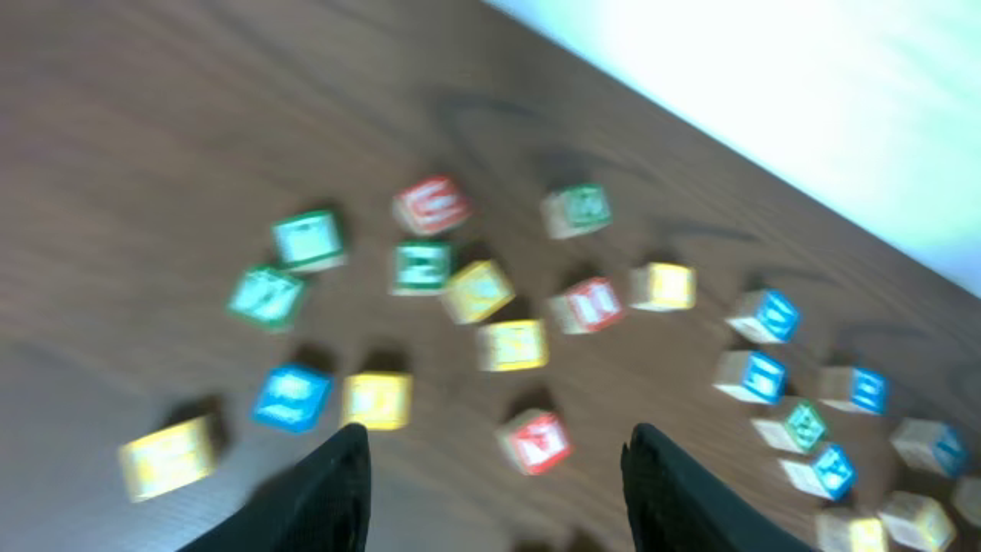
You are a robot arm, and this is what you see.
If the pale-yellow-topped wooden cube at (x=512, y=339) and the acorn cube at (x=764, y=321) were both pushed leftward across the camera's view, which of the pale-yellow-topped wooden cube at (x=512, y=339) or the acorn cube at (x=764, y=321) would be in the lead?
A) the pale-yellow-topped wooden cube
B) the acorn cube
A
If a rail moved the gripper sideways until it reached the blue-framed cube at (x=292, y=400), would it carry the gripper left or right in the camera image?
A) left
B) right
A
